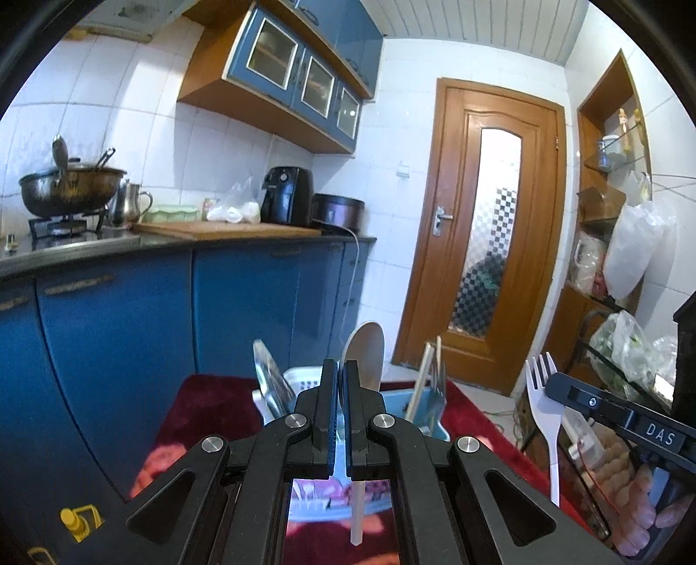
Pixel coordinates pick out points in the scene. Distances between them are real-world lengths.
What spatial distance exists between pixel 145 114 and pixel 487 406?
7.249 feet

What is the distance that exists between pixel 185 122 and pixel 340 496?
126.4cm

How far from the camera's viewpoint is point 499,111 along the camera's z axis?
1.145 meters

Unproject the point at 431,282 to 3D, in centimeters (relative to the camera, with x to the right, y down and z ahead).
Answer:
(53.8, -9.2, 156.4)

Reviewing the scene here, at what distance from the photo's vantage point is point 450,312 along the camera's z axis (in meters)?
1.554

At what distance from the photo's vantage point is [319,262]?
44.33 inches

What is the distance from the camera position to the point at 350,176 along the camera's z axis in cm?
162.9

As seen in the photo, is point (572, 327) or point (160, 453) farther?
point (572, 327)

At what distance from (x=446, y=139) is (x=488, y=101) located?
42.2cm

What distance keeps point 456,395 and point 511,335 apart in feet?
3.925

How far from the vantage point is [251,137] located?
1.150m

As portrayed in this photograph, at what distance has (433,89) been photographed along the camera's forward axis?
127.3 centimetres

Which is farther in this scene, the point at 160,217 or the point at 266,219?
the point at 266,219

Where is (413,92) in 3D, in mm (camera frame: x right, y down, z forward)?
(460, -1336, 1329)

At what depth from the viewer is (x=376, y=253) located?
65.76 inches

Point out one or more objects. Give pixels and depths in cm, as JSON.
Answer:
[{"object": "air fryer", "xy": [285, 201], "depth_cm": 111.9}, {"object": "white plastic spoon", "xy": [368, 348], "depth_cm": 13.4}, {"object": "wooden door", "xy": [487, 243], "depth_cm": 138.8}, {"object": "blue kitchen counter", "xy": [244, 286], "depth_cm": 74.2}, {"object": "fork", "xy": [539, 391], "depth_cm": 13.8}]

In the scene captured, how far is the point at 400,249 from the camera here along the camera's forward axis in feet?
5.263

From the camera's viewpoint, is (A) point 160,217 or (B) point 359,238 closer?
(A) point 160,217
